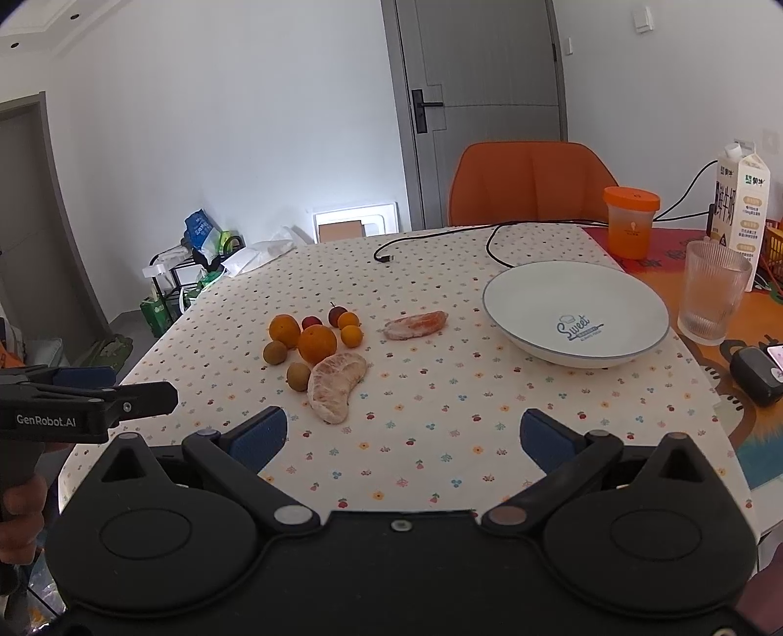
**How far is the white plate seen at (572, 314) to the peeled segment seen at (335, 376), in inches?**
10.3 inches

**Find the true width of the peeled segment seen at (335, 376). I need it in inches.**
1.5 inches

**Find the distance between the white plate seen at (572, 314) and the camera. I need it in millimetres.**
378 millimetres

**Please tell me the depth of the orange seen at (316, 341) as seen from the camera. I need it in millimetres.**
356 millimetres

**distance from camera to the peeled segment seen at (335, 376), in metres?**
0.330 metres

